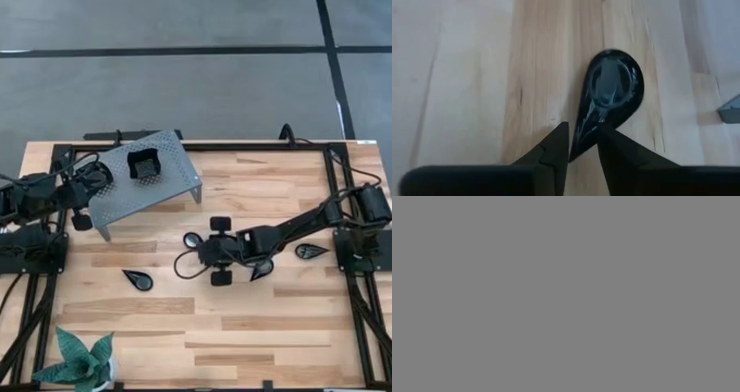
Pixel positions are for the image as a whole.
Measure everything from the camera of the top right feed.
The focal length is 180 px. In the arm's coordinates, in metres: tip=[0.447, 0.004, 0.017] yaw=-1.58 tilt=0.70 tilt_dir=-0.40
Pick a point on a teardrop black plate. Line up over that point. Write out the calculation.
Teardrop black plate: at (609, 89)
Spot straight below the gripper: (582, 129)
Error right in the picture ~ 0.021 m
Error up in the picture ~ 0.027 m
Picture right, in the arm's axes = (cos(yaw), sin(yaw)) = (cos(-1.58), sin(-1.58)) = (-0.009, -1.000)
Picture up, in the arm's axes = (-sin(yaw), cos(yaw)) = (1.000, -0.009)
Move = error right * picture right + error up * picture up = 0.021 * (-0.009, -1.000) + 0.027 * (1.000, -0.009) = (0.027, -0.021) m
Goal = tip + move = (0.447, 0.004) + (0.027, -0.021) = (0.474, -0.017) m
Distance to move = sqrt(0.027**2 + (-0.021)**2) = 0.034 m
Lined up before moving (within 0.02 m)? 0.034 >= 0.02, so no
